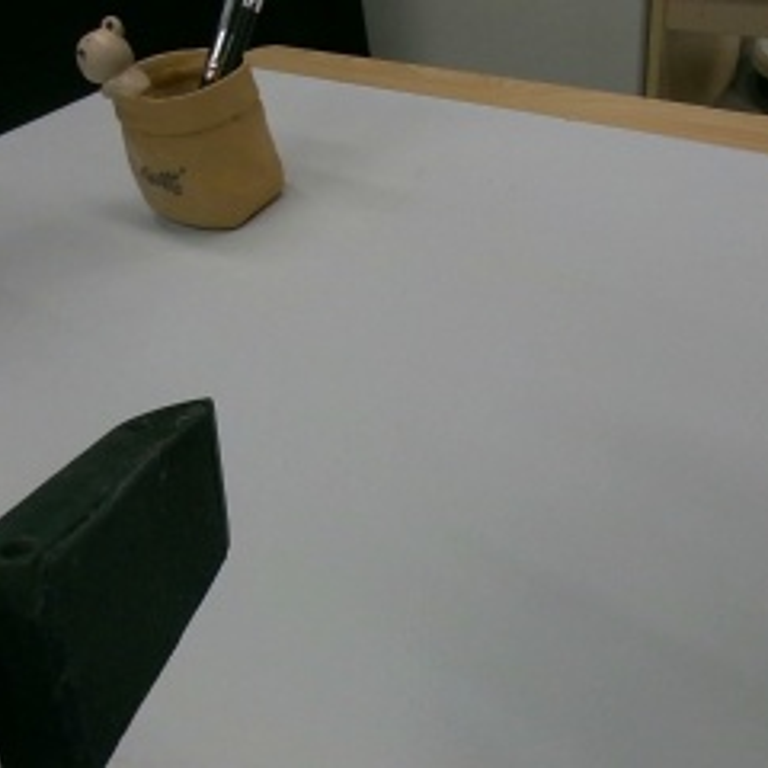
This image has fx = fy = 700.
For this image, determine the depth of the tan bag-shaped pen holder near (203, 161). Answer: ~36.3 centimetres
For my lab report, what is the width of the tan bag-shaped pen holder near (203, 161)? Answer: ~7.5 centimetres
